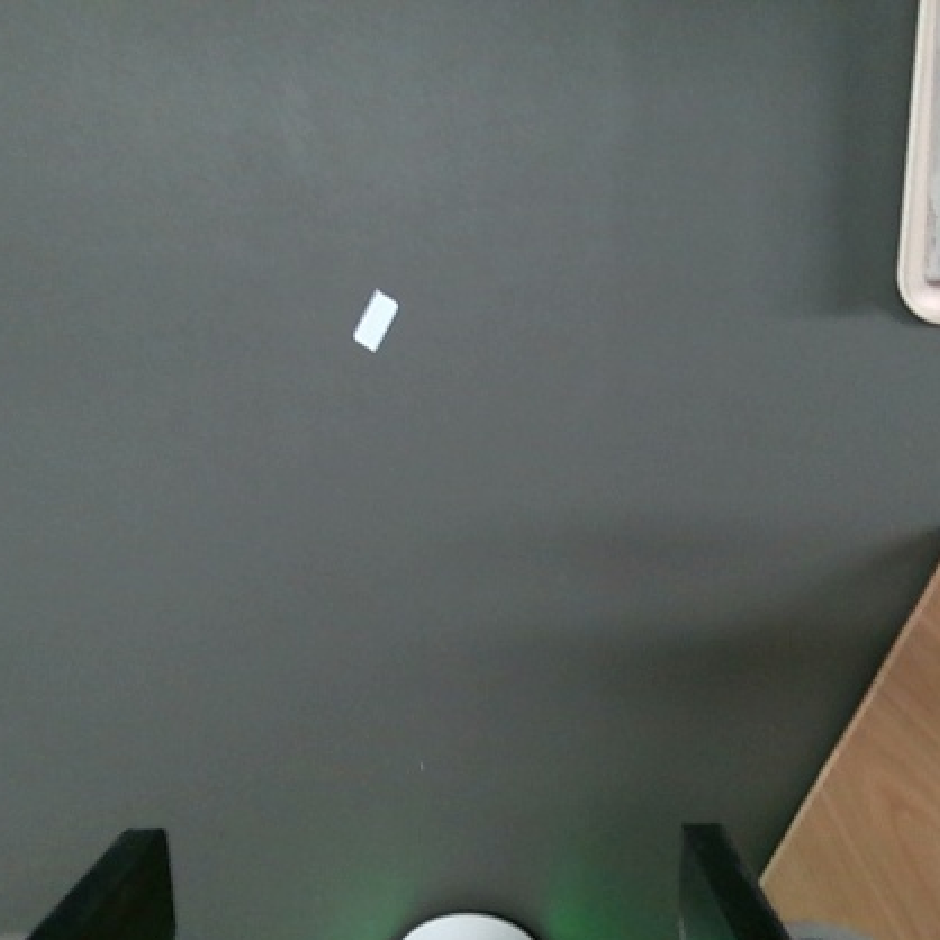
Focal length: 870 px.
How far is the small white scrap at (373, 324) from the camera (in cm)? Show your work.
Physical span ≈ 3.9 cm
Opposite edges: (363, 345), (388, 294)
Span in the image = √((388 - 363)² + (345 - 294)²) = 57 px
Depth = focal length · physical span / span in the image = 870 · 3.9 / 57 = 59.5 cm
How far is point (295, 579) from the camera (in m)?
0.663
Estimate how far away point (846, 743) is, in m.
0.670
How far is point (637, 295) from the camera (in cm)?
59.7
